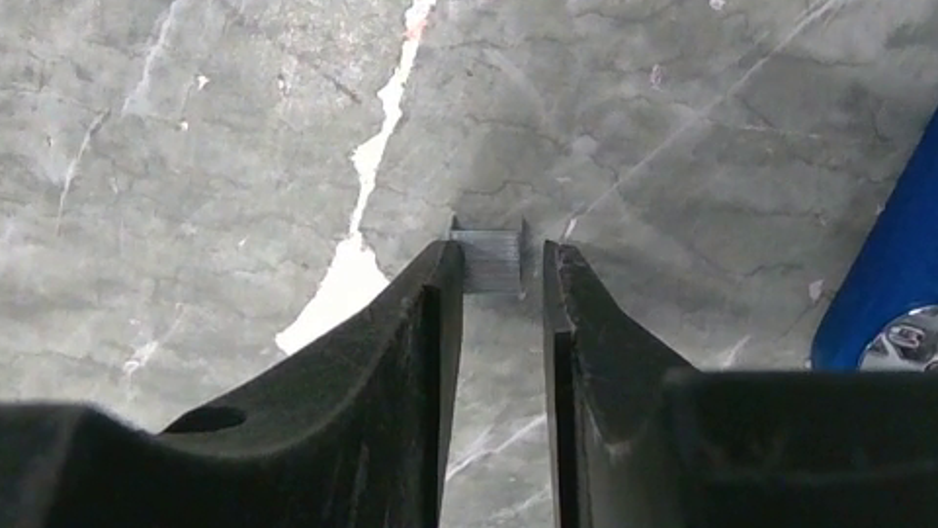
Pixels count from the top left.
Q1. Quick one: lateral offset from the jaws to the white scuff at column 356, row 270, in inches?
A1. Left 1.1 in

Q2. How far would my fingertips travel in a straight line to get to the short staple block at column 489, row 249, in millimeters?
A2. 5 mm

